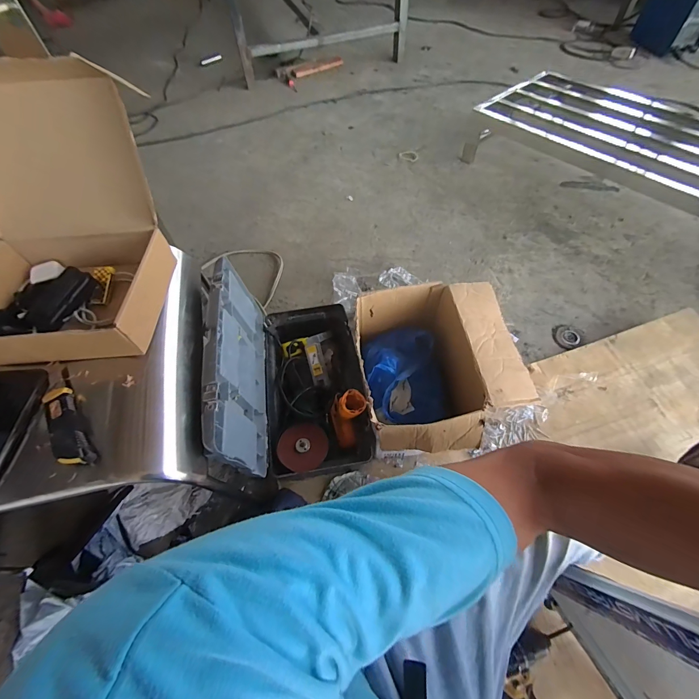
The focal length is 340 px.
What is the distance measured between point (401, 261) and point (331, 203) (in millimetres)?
408

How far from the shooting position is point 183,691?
0.121 metres

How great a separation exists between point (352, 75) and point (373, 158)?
84.6 centimetres

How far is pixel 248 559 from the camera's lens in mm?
157

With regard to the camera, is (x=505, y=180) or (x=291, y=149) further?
(x=291, y=149)

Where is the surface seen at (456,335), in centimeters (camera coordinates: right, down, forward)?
(23.6, -3.1, 74.9)

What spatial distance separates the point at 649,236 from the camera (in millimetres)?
1167

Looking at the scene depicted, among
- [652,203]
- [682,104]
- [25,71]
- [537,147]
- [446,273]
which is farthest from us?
[682,104]

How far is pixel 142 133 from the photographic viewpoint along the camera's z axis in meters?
1.664

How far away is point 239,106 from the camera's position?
1.799 meters

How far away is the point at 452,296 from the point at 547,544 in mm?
493

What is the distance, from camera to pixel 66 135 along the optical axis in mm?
552

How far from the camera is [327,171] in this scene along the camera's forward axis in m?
1.463

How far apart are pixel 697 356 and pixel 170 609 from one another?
1.227 meters

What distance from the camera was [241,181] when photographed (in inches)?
55.80

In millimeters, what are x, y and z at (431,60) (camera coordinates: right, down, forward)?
(483, -1702, 2001)

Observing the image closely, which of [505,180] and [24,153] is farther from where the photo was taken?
[505,180]

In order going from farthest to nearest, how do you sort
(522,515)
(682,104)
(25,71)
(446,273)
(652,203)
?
(682,104), (652,203), (446,273), (25,71), (522,515)

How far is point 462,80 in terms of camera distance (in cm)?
182.5

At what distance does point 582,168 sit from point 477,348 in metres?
1.250

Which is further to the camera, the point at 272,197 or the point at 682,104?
the point at 682,104

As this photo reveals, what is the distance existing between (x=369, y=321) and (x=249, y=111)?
1606 mm

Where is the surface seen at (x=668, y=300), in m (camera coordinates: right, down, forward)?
(0.948, -0.144, 1.011)
